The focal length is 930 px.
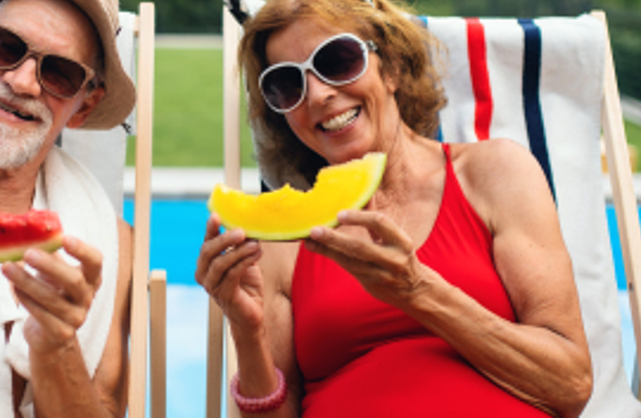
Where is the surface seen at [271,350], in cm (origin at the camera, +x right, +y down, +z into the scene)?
(-14, 39, 259)

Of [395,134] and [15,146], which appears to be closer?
[15,146]

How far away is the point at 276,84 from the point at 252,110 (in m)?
0.31

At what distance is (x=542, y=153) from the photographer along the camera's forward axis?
11.4 feet

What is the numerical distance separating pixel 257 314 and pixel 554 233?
2.82 feet

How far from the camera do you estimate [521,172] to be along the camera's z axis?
2.72 m

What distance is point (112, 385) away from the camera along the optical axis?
2475mm

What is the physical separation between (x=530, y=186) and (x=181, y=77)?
15.6 metres

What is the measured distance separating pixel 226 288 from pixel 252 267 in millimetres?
153

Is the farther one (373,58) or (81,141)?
(81,141)

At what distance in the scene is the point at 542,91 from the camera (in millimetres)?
3556

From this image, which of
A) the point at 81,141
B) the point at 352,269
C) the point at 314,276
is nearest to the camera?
the point at 352,269

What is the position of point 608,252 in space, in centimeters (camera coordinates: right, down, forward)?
(98, 15, 339)

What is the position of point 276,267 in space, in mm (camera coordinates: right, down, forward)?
(-128, 164, 2658)

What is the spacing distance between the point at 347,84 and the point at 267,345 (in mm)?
759

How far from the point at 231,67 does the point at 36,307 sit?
4.29 feet

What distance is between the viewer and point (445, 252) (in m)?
2.59

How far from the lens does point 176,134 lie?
12635 mm

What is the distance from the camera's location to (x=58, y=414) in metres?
2.21

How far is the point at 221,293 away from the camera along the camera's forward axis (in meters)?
2.29

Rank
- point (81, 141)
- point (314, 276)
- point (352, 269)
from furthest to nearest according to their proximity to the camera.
point (81, 141), point (314, 276), point (352, 269)

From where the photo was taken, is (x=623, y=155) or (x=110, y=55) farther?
(x=623, y=155)

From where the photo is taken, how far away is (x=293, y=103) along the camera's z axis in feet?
8.72
